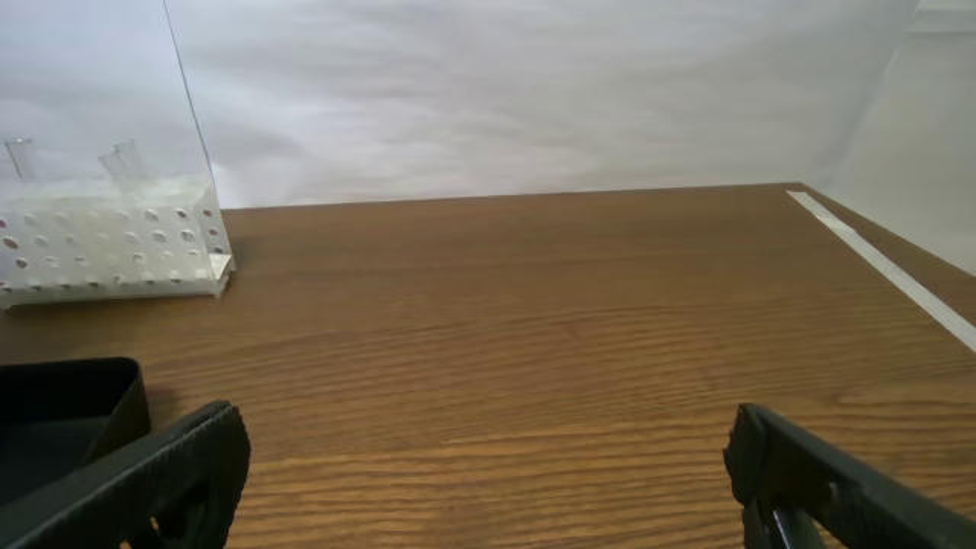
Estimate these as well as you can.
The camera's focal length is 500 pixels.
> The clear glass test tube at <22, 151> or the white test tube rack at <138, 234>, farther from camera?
clear glass test tube
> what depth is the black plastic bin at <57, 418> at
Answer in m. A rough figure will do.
0.32
